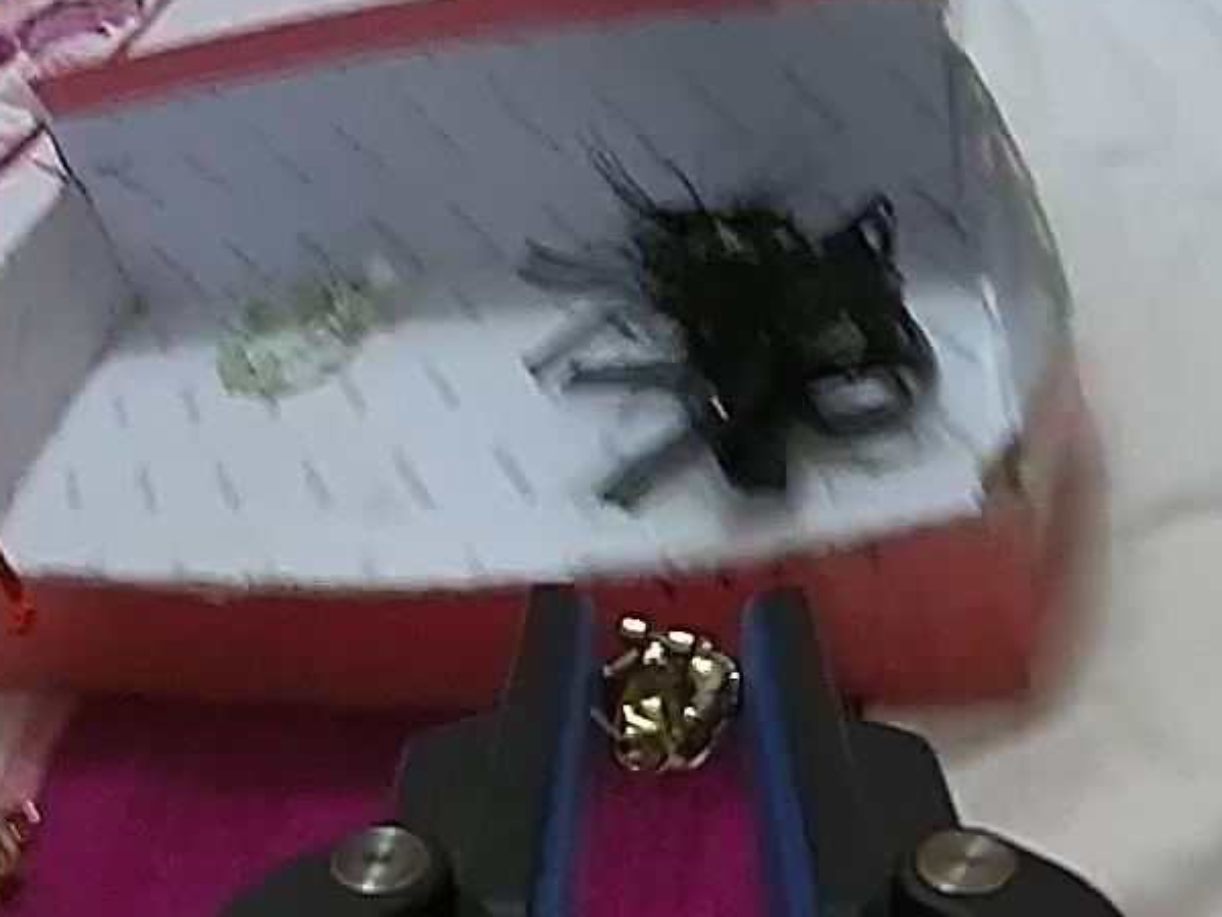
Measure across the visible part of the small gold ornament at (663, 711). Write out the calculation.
Actual span ≈ 1.5 cm
Edge pixels: (649, 773), (683, 630)
Span in pixels = √((683 - 649)² + (773 - 630)²) = 147 px
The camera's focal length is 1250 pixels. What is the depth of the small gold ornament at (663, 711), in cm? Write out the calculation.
Depth = focal length · actual span / span in pixels = 1250 · 1.5 / 147 = 12.8 cm
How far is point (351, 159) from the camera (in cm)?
35.5
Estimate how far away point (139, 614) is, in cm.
22.6
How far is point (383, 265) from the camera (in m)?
0.354
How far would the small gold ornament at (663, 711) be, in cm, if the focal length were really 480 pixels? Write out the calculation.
Depth = focal length · actual span / span in pixels = 480 · 1.5 / 147 = 4.9 cm
